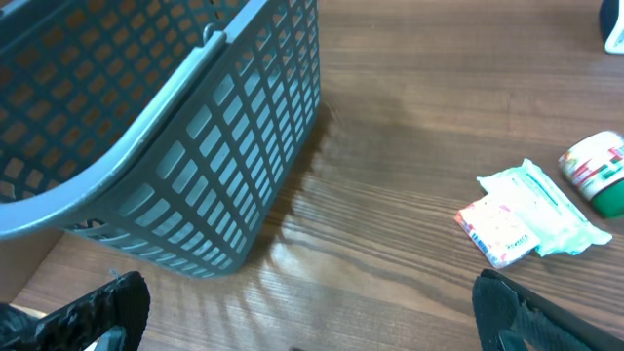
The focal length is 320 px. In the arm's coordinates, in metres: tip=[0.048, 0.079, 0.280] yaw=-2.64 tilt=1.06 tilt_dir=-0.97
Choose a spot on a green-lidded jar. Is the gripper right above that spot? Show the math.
Green-lidded jar: at (592, 161)
Spot straight below the gripper: below the picture
Gap right in the picture ≈ 0.285 m
Gap up in the picture ≈ 0.193 m
Picture right, in the arm's axes = (cos(yaw), sin(yaw)) = (cos(-2.64), sin(-2.64)) = (-0.877, -0.481)
Picture up, in the arm's axes = (-sin(yaw), cos(yaw)) = (0.481, -0.877)
Move = gap right * picture right + gap up * picture up = 0.285 * (-0.877, -0.481) + 0.193 * (0.481, -0.877) = (-0.157, -0.306) m
New position = tip + move = (0.048, 0.079) + (-0.157, -0.306) = (-0.109, -0.227) m
Length of the move = sqrt((-0.157)^2 + (-0.306)^2) = 0.344 m
Lined up (within 0.02 m)? 0.344 >= 0.02, so no
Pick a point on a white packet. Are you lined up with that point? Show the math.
White packet: at (566, 233)
Spot straight below the gripper: below the picture
Gap right in the picture ≈ 0.237 m
Gap up in the picture ≈ 0.116 m
Picture right, in the arm's axes = (cos(yaw), sin(yaw)) = (cos(-2.64), sin(-2.64)) = (-0.877, -0.481)
Picture up, in the arm's axes = (-sin(yaw), cos(yaw)) = (0.481, -0.877)
Move = gap right * picture right + gap up * picture up = 0.237 * (-0.877, -0.481) + 0.116 * (0.481, -0.877) = (-0.152, -0.216) m
New position = tip + move = (0.048, 0.079) + (-0.152, -0.216) = (-0.104, -0.137) m
Length of the move = sqrt((-0.152)^2 + (-0.216)^2) = 0.264 m
Lined up (within 0.02 m)? 0.264 >= 0.02, so no
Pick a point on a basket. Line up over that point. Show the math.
Basket: at (159, 103)
Spot straight below the gripper: below the picture
Gap right in the picture ≈ -0.092 m
Gap up in the picture ≈ 0.110 m
Picture right, in the arm's axes = (cos(yaw), sin(yaw)) = (cos(-2.64), sin(-2.64)) = (-0.877, -0.481)
Picture up, in the arm's axes = (-sin(yaw), cos(yaw)) = (0.481, -0.877)
Move = gap right * picture right + gap up * picture up = -0.092 * (-0.877, -0.481) + 0.110 * (0.481, -0.877) = (0.134, -0.052) m
New position = tip + move = (0.048, 0.079) + (0.134, -0.052) = (0.182, 0.027) m
Length of the move = sqrt(0.134^2 + (-0.052)^2) = 0.144 m
Lined up already (within 0.02 m)? 0.144 >= 0.02, so no
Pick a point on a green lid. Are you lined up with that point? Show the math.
Green lid: at (607, 201)
Spot straight below the gripper: below the picture
Gap right in the picture ≈ 0.291 m
Gap up in the picture ≈ 0.150 m
Picture right, in the arm's axes = (cos(yaw), sin(yaw)) = (cos(-2.64), sin(-2.64)) = (-0.877, -0.481)
Picture up, in the arm's axes = (-sin(yaw), cos(yaw)) = (0.481, -0.877)
Move = gap right * picture right + gap up * picture up = 0.291 * (-0.877, -0.481) + 0.150 * (0.481, -0.877) = (-0.183, -0.272) m
New position = tip + move = (0.048, 0.079) + (-0.183, -0.272) = (-0.135, -0.193) m
Length of the move = sqrt((-0.183)^2 + (-0.272)^2) = 0.328 m
Lined up (within 0.02 m)? 0.328 >= 0.02, so no
